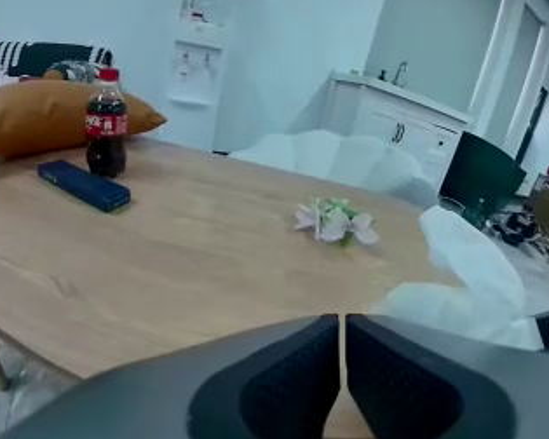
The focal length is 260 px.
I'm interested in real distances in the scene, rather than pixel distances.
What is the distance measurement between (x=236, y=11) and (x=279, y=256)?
1.656 metres

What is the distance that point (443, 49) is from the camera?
1725mm

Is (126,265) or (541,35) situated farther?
(541,35)

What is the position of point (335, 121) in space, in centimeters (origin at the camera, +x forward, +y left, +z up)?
(155.5, -36.9, 62.2)

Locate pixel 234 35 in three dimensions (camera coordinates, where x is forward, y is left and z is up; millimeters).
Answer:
(1407, 291, 1095)

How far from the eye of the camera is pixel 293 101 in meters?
1.686

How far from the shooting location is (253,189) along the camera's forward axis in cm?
45.9

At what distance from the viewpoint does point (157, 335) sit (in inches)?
7.69

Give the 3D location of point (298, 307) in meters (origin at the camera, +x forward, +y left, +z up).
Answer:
(0.241, -0.021, -0.082)

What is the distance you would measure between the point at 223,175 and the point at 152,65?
4.588 feet

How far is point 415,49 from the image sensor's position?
1692 millimetres

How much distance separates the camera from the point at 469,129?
2.183 meters

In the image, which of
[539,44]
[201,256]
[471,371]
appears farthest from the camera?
[539,44]

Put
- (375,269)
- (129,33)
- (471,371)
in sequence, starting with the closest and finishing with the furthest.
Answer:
(471,371), (375,269), (129,33)

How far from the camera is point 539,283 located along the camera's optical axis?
3.451 feet

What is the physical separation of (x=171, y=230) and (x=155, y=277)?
0.259ft

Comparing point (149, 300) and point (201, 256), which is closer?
point (149, 300)

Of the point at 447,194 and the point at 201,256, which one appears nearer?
the point at 201,256

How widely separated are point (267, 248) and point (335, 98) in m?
1.542

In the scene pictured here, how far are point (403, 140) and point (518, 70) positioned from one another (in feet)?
7.923

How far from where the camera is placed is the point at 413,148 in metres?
1.541

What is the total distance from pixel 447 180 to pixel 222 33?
6.847 ft

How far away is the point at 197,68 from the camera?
1.222 meters
